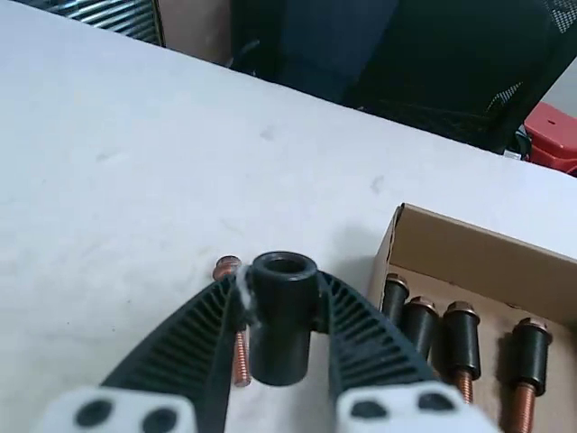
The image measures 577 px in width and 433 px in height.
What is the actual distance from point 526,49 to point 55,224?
524 mm

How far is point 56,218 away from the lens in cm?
24.2

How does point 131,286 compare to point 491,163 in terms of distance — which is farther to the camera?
point 491,163

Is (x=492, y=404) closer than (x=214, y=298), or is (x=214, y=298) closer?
(x=214, y=298)

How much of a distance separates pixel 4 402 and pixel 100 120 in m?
0.218

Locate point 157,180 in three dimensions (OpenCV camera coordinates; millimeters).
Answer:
(-96, -25, 280)

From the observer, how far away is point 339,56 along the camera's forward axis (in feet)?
1.513

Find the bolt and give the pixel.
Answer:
[239,356]

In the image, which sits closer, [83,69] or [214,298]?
[214,298]

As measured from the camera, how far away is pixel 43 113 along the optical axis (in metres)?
0.316

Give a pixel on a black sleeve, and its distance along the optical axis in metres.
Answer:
(281, 317), 0.119 metres

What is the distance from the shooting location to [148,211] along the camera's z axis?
258 millimetres

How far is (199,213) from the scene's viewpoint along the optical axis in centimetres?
26.5

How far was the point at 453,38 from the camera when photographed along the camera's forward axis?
1.601ft

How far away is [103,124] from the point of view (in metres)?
0.317

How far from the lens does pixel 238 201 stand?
0.281 meters

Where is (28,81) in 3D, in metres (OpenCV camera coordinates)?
(-0.231, -0.116, 0.349)

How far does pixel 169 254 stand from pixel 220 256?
0.029 meters
